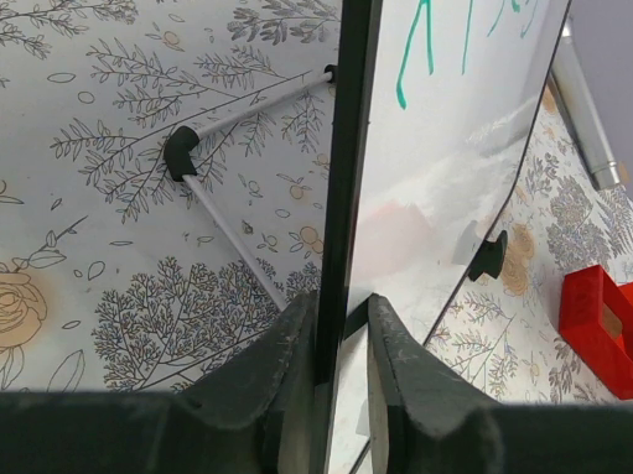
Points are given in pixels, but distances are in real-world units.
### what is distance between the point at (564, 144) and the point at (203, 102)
approx. 0.451 metres

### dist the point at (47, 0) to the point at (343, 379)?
approx. 0.201 metres

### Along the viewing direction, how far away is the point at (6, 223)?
approx. 0.187 metres

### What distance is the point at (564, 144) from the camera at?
approx. 0.571 metres

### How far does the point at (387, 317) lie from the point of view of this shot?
approx. 0.120 metres

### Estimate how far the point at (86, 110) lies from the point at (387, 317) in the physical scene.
approx. 0.164 metres

